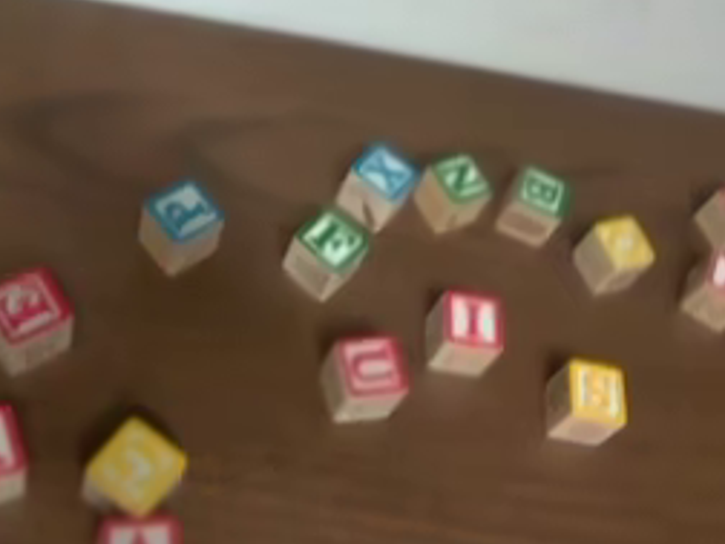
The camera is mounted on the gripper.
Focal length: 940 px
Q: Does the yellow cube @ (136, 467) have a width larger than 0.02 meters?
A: Yes
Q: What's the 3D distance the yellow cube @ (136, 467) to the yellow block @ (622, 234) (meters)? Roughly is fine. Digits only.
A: 0.30
